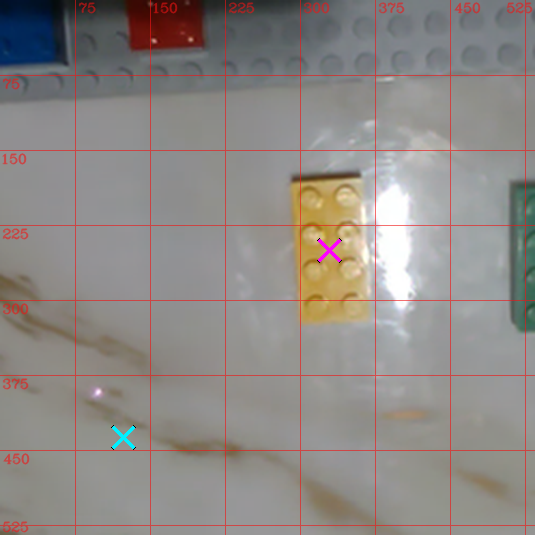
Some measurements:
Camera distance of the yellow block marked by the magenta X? 21.7 cm
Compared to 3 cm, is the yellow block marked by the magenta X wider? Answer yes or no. no
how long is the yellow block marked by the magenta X 3.2 cm
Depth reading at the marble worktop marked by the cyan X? 22.8 cm
